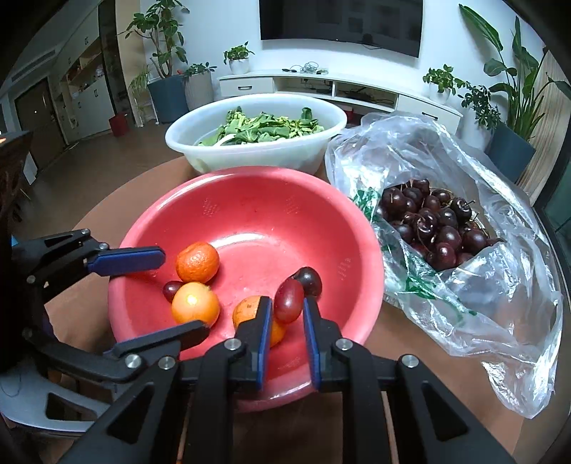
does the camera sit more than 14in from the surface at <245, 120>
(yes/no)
No.
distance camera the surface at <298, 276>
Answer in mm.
153mm.
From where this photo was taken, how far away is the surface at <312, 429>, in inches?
4.2in.
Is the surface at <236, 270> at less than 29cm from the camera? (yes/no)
Yes.
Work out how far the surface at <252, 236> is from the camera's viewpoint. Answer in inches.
7.8in.
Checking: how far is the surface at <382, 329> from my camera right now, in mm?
144mm.
